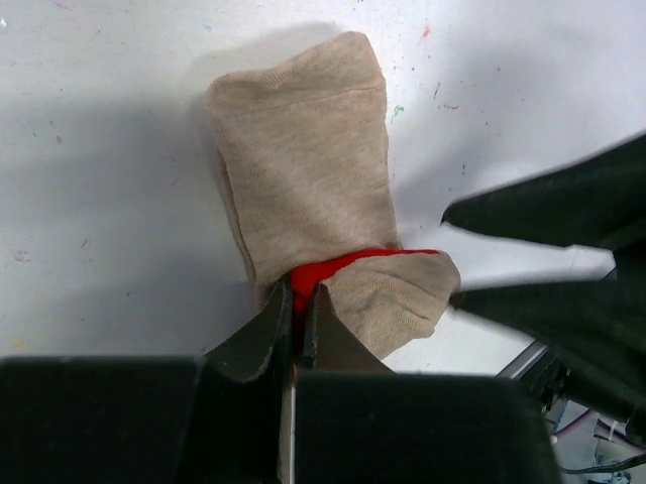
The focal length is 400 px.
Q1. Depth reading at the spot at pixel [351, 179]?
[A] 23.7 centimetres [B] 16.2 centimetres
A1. B

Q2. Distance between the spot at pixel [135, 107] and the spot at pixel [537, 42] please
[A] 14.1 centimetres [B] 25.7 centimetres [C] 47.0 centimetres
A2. B

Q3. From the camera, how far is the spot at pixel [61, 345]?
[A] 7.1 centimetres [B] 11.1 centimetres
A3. B

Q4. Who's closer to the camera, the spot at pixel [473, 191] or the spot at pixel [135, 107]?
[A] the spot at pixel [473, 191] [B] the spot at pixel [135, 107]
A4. B

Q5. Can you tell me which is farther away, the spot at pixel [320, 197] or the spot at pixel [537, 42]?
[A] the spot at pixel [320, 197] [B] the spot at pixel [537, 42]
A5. B

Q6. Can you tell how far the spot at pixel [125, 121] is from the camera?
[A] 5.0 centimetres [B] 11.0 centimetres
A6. B

